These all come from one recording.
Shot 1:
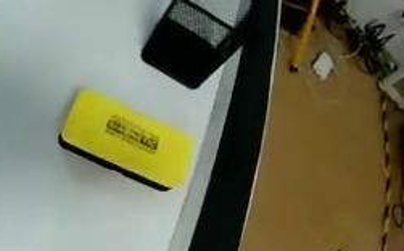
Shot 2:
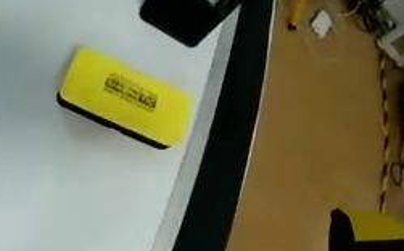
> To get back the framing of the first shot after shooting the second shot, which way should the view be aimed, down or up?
up
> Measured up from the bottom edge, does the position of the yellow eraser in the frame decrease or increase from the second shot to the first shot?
decrease
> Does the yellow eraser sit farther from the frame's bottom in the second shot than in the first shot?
yes
